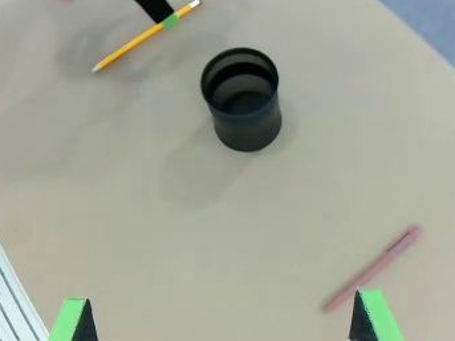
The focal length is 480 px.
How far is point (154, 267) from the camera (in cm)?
54.2
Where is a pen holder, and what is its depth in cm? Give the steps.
Pixel: (240, 77)
Endpoints: (237, 48), (244, 150)
Apparent size = sqrt((244 - 237)**2 + (150 - 48)**2) = 102 px
Real size ~ 11.6 cm
Depth = focal length * real size / apparent size = 480 * 11.6 / 102 = 54.6 cm
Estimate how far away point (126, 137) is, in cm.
60.3
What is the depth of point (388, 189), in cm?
52.8
